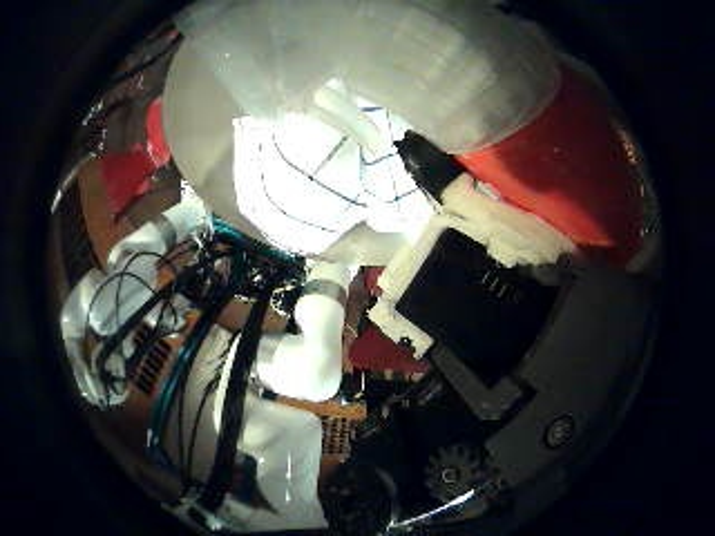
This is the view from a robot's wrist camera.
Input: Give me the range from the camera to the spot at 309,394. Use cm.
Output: About 20.2 cm.
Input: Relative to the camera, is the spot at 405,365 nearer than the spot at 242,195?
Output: Nope.
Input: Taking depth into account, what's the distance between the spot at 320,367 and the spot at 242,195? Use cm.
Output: About 33.4 cm.
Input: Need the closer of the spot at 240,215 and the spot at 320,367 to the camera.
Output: The spot at 320,367.
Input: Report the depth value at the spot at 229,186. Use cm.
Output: About 27.7 cm.
